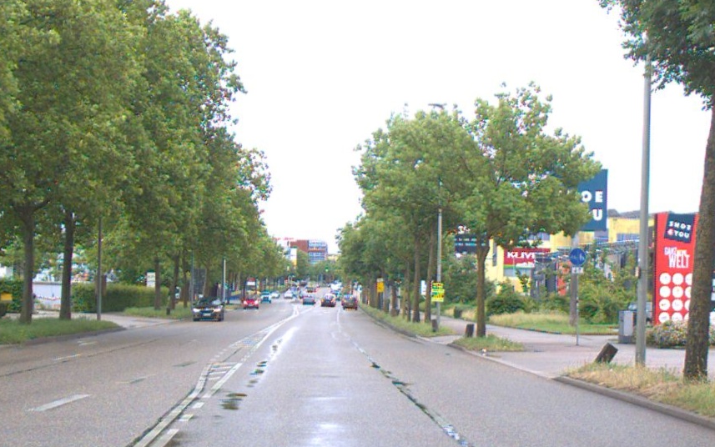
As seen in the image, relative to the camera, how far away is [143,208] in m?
50.3

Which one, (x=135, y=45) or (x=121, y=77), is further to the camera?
(x=135, y=45)

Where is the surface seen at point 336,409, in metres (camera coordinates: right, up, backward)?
(-0.29, -2.43, -18.44)

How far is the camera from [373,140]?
76400 millimetres

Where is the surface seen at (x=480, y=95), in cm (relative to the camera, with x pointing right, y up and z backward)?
(423, 420, -4688)

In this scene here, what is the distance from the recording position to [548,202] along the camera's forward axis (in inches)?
1731

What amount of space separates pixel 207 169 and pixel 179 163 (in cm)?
417

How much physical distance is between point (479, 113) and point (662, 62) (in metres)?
25.7

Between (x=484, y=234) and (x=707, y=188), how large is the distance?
25495mm

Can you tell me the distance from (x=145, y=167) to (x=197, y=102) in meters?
6.11

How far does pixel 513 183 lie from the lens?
142 feet

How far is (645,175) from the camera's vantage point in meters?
24.8

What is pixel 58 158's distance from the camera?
4124 cm

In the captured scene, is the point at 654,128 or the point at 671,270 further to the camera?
the point at 671,270

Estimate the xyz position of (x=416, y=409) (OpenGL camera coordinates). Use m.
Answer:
(0.83, -2.47, -18.73)

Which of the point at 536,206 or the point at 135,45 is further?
the point at 135,45

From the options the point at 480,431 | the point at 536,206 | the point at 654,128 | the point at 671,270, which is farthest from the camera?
the point at 671,270

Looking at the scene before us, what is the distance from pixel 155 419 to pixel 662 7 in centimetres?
883

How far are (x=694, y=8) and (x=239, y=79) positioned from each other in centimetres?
4210

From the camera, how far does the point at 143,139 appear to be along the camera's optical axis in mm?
49011

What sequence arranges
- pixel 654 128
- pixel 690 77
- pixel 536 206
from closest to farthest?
1. pixel 690 77
2. pixel 654 128
3. pixel 536 206

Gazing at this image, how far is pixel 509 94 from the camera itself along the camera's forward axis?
146ft

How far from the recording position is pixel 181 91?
175 feet
